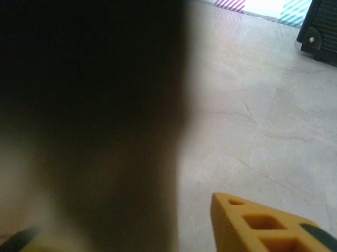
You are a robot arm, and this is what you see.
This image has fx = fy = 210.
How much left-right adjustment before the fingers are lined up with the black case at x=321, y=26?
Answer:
19.9 centimetres to the right, more or less.
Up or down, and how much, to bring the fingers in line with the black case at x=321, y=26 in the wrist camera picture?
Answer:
The black case at x=321, y=26 is 7.2 centimetres up.
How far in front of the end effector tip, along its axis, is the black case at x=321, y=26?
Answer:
Approx. 23.0 centimetres.
